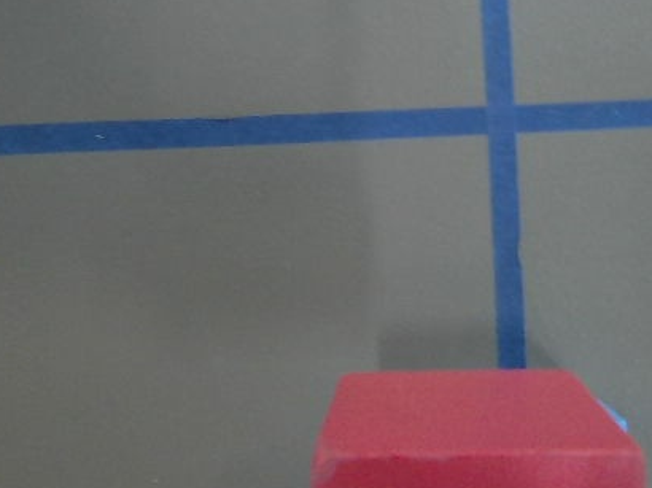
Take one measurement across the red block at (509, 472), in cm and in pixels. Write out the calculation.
Actual span ≈ 6.8 cm
Endpoints: (314, 472), (643, 472)
Span in pixels = 643 - 314 = 329 px
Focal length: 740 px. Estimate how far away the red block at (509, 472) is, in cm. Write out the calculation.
Depth = focal length * actual span / span in pixels = 740 * 6.8 / 329 = 15.3 cm
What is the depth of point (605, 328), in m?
0.255
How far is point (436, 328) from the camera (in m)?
0.251
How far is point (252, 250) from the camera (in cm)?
24.7
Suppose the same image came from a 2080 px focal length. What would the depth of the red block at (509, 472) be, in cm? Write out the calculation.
Depth = focal length * actual span / span in pixels = 2080 * 6.8 / 329 = 43.0 cm
